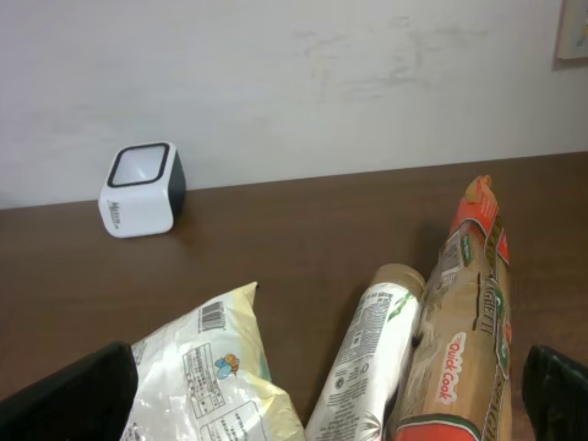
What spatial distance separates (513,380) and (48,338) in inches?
15.95

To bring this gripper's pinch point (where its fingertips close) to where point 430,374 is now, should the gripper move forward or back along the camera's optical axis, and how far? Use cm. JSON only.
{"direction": "forward", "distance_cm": 12.5}

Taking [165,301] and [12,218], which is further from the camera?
[12,218]

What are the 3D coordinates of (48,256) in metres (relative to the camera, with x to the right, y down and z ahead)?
(-0.313, 0.046, 0.534)

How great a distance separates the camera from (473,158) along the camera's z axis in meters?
0.587

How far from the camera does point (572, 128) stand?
55.0cm

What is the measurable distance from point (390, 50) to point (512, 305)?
0.365 meters

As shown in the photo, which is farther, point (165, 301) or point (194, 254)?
point (194, 254)

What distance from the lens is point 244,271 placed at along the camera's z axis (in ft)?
1.435

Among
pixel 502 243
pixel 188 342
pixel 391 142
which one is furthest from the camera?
pixel 391 142

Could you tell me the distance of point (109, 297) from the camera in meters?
0.435

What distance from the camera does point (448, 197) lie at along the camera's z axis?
1.659 ft

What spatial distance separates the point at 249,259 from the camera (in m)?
0.455

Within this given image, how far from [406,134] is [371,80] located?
0.095m

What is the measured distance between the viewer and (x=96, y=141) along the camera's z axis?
63.2 cm

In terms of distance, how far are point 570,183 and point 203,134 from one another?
1.700 feet

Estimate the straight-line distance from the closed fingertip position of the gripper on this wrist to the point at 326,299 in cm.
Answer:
28.5

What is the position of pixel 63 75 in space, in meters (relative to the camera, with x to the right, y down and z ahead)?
(-0.325, -0.206, 0.586)

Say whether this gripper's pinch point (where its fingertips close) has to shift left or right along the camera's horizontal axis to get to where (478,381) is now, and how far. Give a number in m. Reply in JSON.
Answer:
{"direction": "right", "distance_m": 0.090}

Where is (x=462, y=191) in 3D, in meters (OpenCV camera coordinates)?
(0.227, -0.039, 0.516)

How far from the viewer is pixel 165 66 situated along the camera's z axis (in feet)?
1.857

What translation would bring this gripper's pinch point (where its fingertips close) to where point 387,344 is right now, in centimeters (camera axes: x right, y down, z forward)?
(5.4, 4.7, 16.2)

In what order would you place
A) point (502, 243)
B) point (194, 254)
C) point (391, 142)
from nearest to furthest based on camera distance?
point (502, 243)
point (194, 254)
point (391, 142)

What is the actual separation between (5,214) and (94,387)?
72.9cm

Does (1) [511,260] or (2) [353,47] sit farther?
(2) [353,47]

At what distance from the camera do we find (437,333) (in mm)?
246

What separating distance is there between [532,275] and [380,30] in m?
0.358
